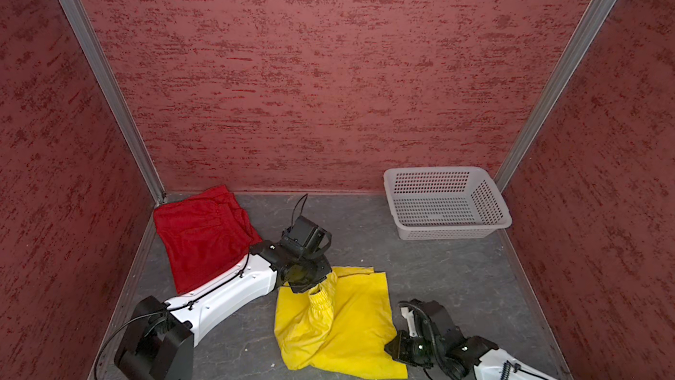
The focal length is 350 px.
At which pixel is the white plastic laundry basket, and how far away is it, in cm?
(466, 203), 121.2 cm
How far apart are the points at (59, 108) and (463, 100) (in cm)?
102.3
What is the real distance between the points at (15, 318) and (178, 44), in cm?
70.2
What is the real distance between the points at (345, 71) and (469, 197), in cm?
62.9
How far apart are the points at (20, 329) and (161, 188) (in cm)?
66.7
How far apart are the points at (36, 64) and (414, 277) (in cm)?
103.9
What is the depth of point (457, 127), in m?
1.065
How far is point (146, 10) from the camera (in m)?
0.820
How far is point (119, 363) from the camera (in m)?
0.481
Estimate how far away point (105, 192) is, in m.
0.951
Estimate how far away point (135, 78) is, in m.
0.946
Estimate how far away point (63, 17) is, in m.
0.800
